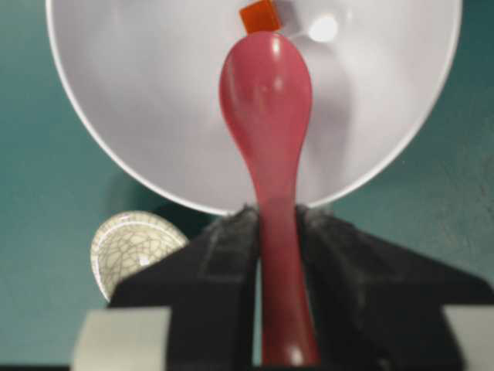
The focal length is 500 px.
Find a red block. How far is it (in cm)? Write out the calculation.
Position in the image: (260, 16)
Opposite edges: (243, 23), (277, 12)
Span in the image = sqrt((277 - 243)^2 + (23 - 12)^2) = 36 px
Physical span: about 1.5 cm
Depth = focal length * physical span / span in the image = 500 * 1.5 / 36 = 20.8 cm
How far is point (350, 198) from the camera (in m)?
0.263
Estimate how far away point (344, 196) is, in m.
0.263
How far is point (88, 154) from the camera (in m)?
0.283
